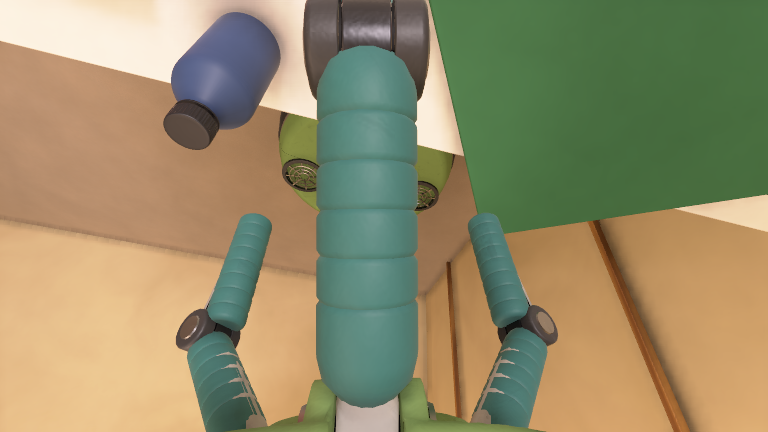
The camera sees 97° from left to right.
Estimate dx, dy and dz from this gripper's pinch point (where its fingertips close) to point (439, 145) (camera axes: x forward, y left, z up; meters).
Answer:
(0.224, -0.063, 0.056)

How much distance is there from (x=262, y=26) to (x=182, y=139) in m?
0.117

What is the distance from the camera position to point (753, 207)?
0.394 meters

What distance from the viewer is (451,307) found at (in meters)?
1.654

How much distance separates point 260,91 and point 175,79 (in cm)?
5.3

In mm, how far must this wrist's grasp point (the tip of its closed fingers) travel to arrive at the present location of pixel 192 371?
88

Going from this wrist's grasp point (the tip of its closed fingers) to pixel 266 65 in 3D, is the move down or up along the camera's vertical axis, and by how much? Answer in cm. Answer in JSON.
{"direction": "up", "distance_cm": 9.7}

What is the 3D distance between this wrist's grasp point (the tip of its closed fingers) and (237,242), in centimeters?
6.0

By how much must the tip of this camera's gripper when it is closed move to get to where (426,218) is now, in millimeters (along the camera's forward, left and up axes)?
(1431, -199, -29)

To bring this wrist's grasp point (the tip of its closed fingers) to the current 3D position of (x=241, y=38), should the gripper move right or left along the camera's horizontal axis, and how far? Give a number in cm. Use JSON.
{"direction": "left", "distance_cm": 9.7}

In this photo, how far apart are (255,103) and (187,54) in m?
0.049

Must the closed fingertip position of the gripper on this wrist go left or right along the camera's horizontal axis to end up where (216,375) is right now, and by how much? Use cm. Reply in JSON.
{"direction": "left", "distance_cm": 4.3}

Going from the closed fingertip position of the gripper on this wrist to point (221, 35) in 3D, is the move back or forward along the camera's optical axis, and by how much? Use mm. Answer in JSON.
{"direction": "forward", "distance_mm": 107}

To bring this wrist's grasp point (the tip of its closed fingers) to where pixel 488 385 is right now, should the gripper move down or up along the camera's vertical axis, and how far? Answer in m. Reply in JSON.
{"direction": "down", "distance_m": 0.067}

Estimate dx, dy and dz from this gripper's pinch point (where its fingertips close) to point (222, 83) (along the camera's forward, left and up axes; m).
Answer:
(0.090, 0.099, 0.068)

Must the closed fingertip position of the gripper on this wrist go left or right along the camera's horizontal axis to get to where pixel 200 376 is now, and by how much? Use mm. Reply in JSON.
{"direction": "left", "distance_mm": 48}

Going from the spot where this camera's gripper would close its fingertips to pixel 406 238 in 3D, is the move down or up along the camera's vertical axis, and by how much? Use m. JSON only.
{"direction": "down", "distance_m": 0.020}

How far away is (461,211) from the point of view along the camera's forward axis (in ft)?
4.958

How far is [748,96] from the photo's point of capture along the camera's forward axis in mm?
280

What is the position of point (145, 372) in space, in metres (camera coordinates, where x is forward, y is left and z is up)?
(1.530, 1.065, -0.699)
